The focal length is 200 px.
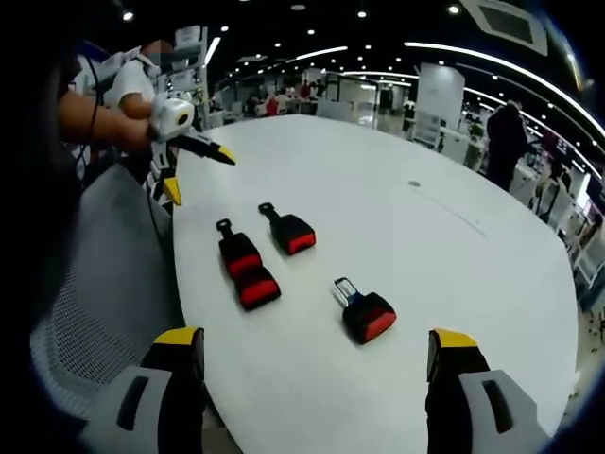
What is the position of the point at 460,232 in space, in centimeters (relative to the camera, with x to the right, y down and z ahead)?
(35.0, -0.4, 36.5)

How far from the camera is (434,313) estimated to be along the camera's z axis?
8.89 inches

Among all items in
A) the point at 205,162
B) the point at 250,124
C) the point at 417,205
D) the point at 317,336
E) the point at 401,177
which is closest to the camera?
the point at 317,336

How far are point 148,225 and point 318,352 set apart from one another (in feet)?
1.178

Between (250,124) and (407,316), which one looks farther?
(250,124)

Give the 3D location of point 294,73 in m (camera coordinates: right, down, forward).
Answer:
(-0.434, -4.861, 4.626)

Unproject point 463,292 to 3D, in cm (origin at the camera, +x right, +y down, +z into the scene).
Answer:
(25.4, 9.6, 24.6)

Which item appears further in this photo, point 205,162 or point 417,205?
point 205,162

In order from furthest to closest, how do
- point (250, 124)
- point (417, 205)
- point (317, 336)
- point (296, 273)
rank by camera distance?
point (250, 124), point (417, 205), point (296, 273), point (317, 336)

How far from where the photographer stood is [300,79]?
4.598 metres

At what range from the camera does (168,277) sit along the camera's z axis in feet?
0.924

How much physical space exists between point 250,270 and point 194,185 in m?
0.417

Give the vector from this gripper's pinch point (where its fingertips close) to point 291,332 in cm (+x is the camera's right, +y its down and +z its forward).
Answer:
(-2.4, 5.4, 9.1)

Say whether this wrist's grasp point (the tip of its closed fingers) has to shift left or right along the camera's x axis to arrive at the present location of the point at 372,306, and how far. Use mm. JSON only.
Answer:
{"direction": "right", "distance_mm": 68}

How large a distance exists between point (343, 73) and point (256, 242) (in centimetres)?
654.7

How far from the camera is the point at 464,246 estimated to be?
1.082 feet

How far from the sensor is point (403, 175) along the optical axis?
0.577 metres

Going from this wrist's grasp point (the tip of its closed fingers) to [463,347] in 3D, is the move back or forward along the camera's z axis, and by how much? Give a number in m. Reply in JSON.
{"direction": "back", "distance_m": 0.060}

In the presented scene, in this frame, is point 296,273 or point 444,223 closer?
point 296,273

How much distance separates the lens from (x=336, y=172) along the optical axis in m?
0.563

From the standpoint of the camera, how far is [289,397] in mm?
156

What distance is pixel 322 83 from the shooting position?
14.307ft

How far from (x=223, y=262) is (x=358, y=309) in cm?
21.4

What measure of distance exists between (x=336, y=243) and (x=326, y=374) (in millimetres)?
207

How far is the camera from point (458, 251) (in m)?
0.319

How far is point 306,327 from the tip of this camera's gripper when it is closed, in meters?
0.109

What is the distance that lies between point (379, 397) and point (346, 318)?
0.106 metres
